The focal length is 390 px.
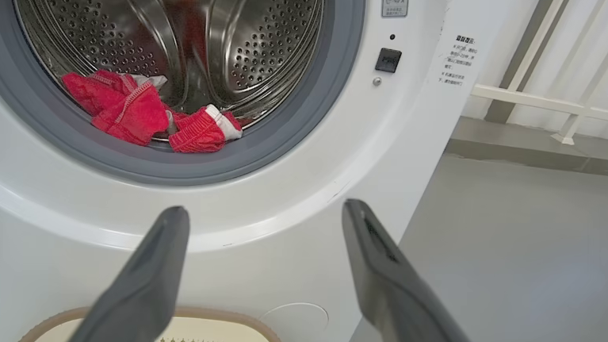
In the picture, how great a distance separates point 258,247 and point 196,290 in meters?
0.09

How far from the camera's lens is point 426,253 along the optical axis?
2.765 ft

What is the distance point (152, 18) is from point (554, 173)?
1.41 meters

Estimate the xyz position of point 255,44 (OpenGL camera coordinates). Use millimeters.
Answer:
(-77, 201, -598)

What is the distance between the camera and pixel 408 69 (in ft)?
1.20

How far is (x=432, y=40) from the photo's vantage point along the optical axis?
13.46 inches

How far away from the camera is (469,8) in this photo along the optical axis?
327mm

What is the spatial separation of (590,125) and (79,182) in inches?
69.66

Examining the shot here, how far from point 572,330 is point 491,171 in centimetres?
62.3

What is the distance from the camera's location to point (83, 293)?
403 millimetres

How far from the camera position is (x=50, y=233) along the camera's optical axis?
1.153ft

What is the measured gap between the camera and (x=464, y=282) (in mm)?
797

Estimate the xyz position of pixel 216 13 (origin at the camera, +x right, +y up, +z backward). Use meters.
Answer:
(-0.133, 0.237, -0.556)

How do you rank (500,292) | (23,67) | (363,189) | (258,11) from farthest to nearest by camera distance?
(500,292) → (258,11) → (363,189) → (23,67)

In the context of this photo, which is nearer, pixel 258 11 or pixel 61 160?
pixel 61 160

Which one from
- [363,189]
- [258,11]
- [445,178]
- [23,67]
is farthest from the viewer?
[445,178]

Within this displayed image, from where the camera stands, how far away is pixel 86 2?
47.4cm

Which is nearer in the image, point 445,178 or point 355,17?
point 355,17

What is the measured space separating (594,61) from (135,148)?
62.23 inches

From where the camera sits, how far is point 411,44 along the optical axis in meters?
0.35

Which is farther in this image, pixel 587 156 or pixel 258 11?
pixel 587 156

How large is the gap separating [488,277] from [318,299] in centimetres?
49.2

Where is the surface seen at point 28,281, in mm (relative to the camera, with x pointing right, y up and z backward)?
(-283, -115, -377)
